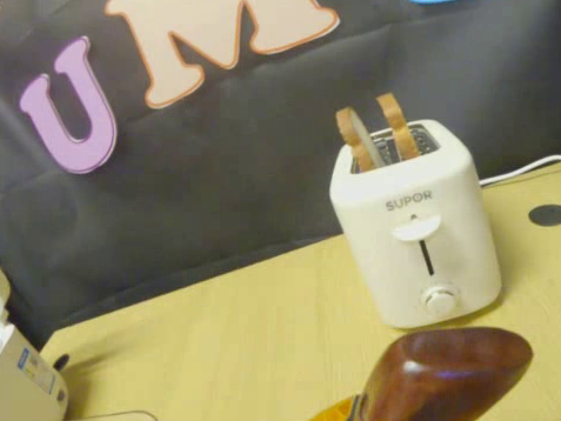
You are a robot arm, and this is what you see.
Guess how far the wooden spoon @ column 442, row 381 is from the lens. 2.3 in
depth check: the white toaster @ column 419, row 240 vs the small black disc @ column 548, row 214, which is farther The small black disc
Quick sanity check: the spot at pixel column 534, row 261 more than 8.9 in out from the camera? Yes
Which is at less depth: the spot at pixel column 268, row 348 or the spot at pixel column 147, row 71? The spot at pixel column 268, row 348
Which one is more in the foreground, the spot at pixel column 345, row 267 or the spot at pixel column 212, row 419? The spot at pixel column 212, row 419
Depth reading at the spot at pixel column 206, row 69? 26.0 in
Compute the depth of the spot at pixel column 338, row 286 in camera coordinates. 19.3 in
